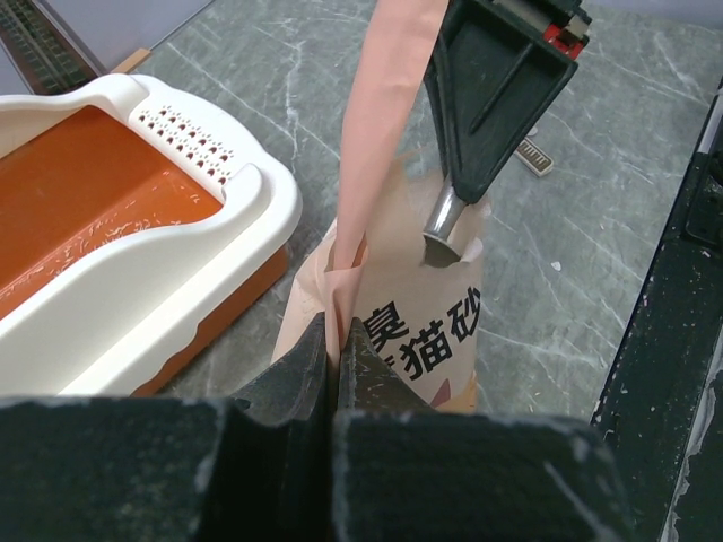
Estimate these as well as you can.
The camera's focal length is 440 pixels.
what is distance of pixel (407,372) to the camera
~200 mm
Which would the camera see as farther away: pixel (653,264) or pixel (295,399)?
pixel (653,264)
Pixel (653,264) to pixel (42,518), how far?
~475 mm
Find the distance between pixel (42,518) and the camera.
~29 mm
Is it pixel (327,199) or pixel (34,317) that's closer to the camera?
pixel (34,317)
